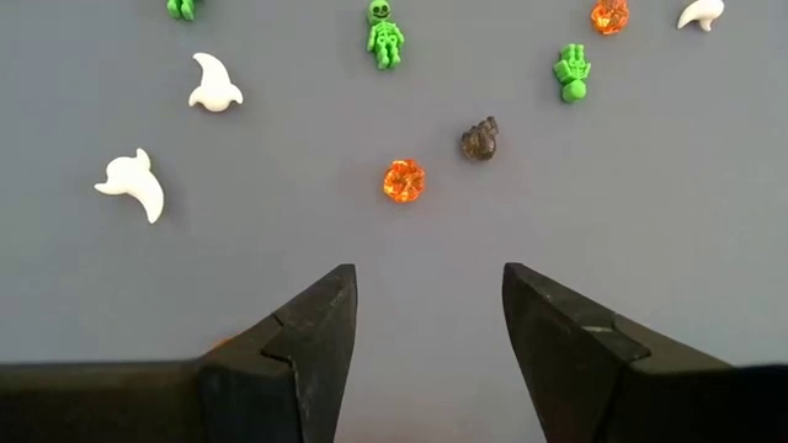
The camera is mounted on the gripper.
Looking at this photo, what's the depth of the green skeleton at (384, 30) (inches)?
8.4 in.

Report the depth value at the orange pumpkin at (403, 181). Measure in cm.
21.5 cm.

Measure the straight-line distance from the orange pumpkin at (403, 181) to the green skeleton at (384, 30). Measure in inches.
3.2 in.

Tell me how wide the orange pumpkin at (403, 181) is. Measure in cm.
2.2 cm.

